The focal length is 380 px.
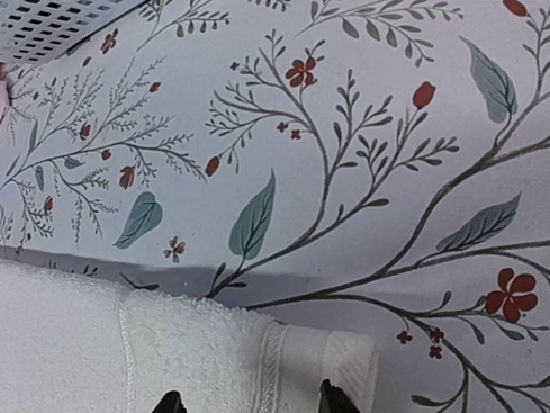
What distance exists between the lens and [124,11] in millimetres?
196

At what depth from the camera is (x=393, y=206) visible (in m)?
0.117

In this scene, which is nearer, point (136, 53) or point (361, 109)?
point (361, 109)

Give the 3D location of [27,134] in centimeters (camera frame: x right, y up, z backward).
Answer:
(-18.6, 5.5, -24.4)

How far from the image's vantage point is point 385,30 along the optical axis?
0.417 ft

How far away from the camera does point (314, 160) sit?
132 mm

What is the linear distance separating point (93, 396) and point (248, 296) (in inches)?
3.89

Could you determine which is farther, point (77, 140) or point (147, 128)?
point (77, 140)

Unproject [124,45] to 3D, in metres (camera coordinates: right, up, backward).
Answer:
(-0.088, 0.096, -0.201)

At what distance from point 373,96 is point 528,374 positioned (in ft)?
0.333

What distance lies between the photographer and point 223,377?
0.116 meters

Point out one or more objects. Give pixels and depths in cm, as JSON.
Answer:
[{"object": "cream towel", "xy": [213, 370], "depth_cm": 11.9}]

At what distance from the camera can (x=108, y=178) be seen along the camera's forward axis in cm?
18.3

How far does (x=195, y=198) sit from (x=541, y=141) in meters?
0.128

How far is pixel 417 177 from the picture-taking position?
0.114m

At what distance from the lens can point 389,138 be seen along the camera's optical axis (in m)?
0.121

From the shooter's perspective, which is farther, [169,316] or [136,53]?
[136,53]

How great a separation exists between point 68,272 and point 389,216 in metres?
0.157
